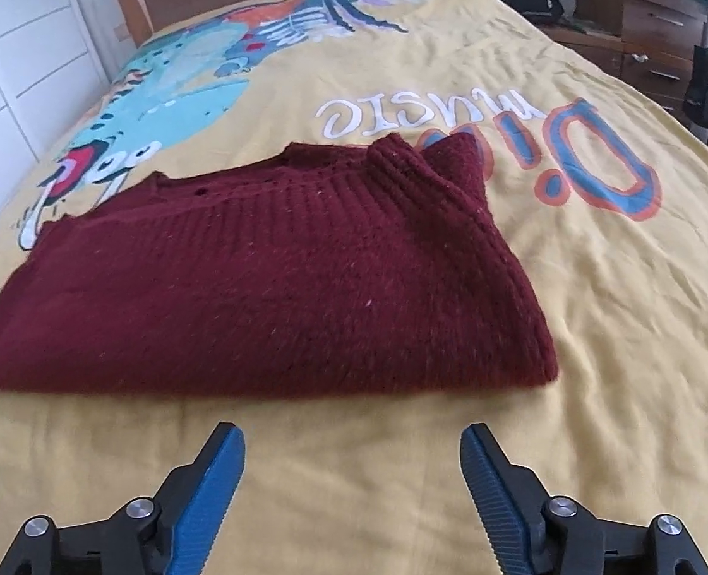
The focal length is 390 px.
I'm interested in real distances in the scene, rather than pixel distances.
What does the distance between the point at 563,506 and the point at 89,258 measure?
0.375 metres

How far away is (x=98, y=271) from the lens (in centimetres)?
27.8

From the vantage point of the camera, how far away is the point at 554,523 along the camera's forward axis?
62 mm

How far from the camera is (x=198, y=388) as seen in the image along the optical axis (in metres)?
0.213

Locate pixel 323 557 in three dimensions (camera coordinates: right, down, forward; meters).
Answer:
(-0.016, 0.131, 0.158)

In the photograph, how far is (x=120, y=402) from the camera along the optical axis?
233 millimetres

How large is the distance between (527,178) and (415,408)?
231 mm

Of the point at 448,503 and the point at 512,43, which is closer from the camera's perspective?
the point at 448,503

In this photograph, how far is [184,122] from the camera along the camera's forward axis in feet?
1.854

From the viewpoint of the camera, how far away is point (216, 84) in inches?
27.30

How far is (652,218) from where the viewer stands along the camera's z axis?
10.52 inches

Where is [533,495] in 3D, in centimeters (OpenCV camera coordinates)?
(4.1, 4.6, 7.2)

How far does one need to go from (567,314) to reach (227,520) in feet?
0.777

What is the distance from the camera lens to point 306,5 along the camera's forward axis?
103.3 centimetres

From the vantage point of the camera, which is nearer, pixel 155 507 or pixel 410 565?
pixel 155 507

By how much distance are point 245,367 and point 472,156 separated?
9.10 inches

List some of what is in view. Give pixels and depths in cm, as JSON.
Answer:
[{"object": "folded maroon sweater", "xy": [261, 285], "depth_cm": 23.9}]

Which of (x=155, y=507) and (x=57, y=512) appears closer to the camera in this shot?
(x=155, y=507)
